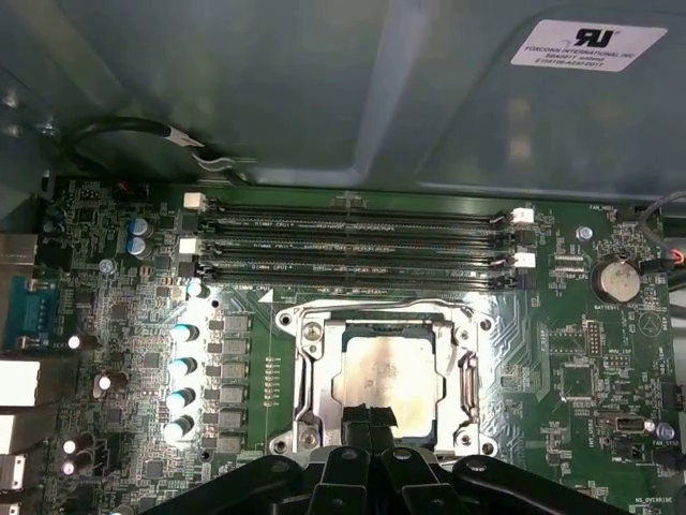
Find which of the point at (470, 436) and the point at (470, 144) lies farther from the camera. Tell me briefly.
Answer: The point at (470, 436), I'd say.
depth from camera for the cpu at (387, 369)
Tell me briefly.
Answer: 19.0cm.
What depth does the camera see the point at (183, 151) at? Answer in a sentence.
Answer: Its depth is about 17.4cm.
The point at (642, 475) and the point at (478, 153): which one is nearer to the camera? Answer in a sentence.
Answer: The point at (478, 153) is the nearer one.
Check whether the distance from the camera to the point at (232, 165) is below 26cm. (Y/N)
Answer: Y
